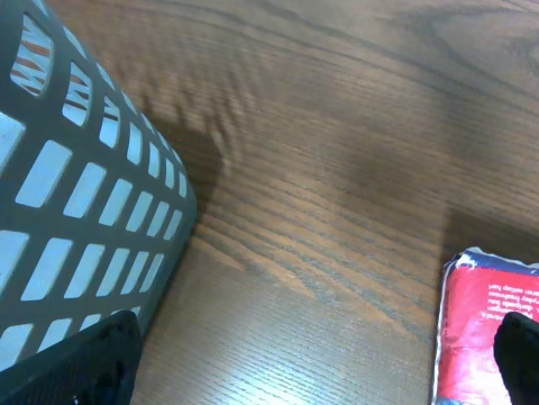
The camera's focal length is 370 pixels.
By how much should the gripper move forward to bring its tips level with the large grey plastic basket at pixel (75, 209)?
0.065 m
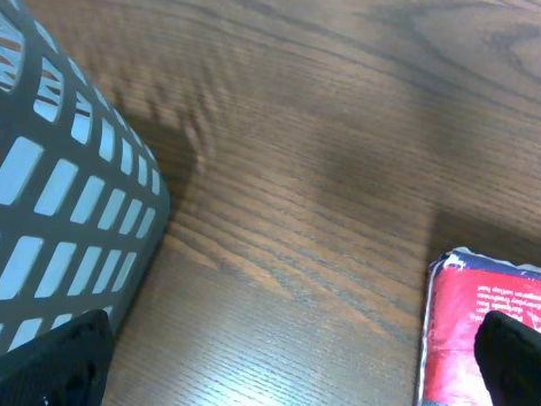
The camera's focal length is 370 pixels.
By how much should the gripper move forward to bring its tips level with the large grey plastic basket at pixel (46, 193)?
0.065 m
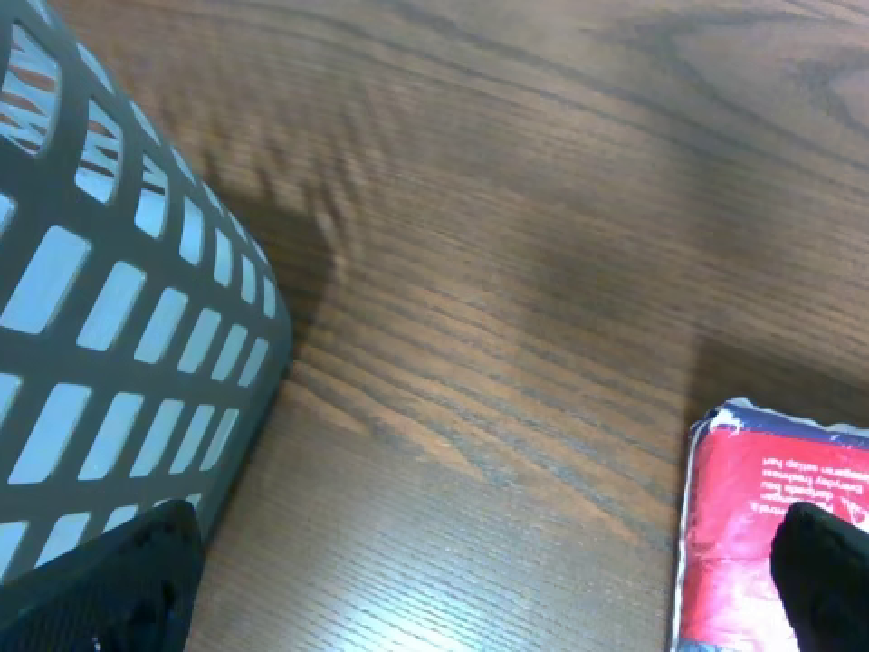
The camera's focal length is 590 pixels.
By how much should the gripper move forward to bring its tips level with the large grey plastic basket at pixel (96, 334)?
0.065 m
